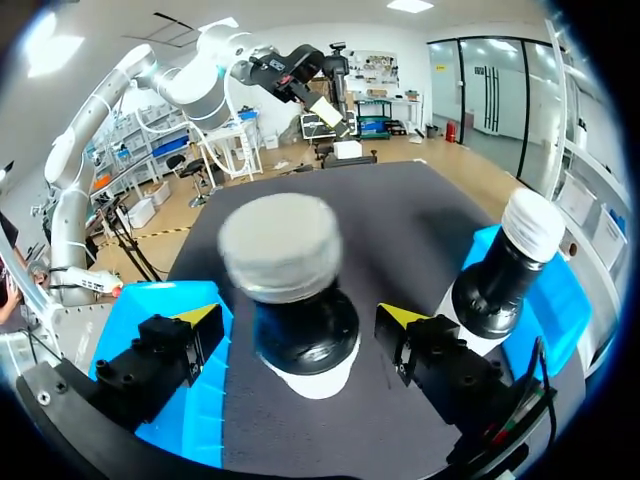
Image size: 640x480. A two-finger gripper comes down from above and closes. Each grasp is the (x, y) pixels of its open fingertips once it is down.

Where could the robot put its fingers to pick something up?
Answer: [[221, 310], [366, 270]]

